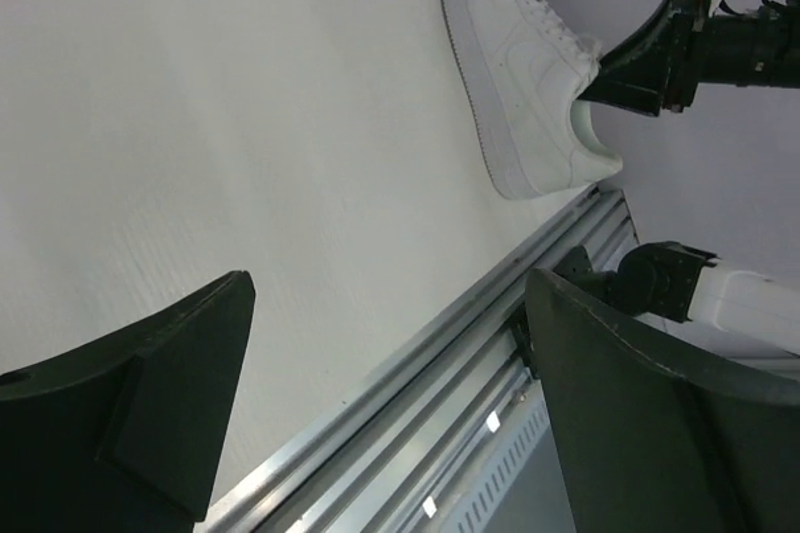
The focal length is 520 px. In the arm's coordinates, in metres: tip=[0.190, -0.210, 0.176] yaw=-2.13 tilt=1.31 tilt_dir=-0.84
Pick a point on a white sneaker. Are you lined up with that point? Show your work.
White sneaker: at (525, 66)
Spot straight below the gripper: (156, 325)
Offset right in the image ~ 0.281 m
Offset up in the image ~ 0.255 m
Image right, in the arm's axes = (cos(yaw), sin(yaw)) = (cos(-2.13), sin(-2.13)) = (-0.531, -0.848)
Image up, in the arm's axes = (-sin(yaw), cos(yaw)) = (0.848, -0.531)
Move = offset right * image right + offset up * image up = 0.281 * (-0.531, -0.848) + 0.255 * (0.848, -0.531) = (0.067, -0.374) m
New position = tip + move = (0.190, -0.210) + (0.067, -0.374) = (0.257, -0.584) m
Distance to move = sqrt(0.067**2 + (-0.374)**2) = 0.380 m
Lined up (within 0.02 m)? 0.380 >= 0.02, so no
